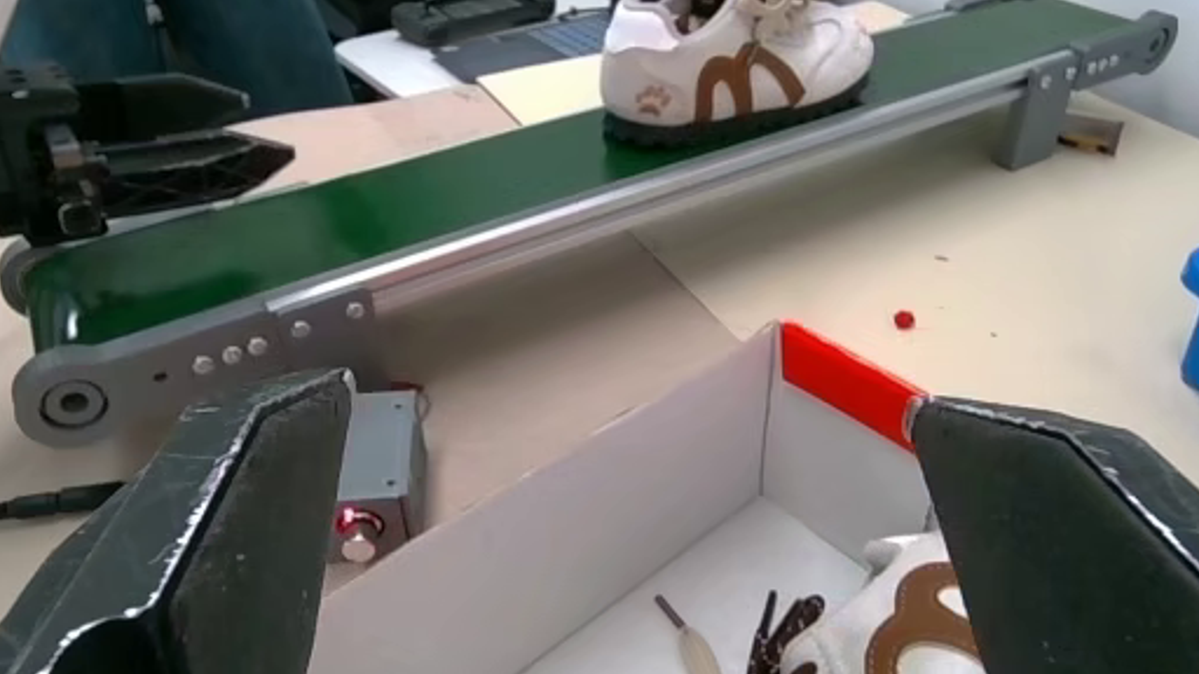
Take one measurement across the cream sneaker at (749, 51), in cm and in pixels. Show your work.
Real size ~ 14.3 cm
Endpoints: (603, 81), (865, 29)
Apparent size = sqrt((865 - 603)**2 + (81 - 29)**2) = 267 px
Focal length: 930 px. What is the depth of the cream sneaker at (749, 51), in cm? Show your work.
Distance = focal length * real size / apparent size = 930 * 14.3 / 267 = 49.8 cm
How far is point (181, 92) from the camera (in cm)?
41.9
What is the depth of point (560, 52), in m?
1.02
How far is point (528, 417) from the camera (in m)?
0.41
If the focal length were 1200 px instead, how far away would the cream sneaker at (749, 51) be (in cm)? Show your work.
Distance = focal length * real size / apparent size = 1200 * 14.3 / 267 = 64.3 cm
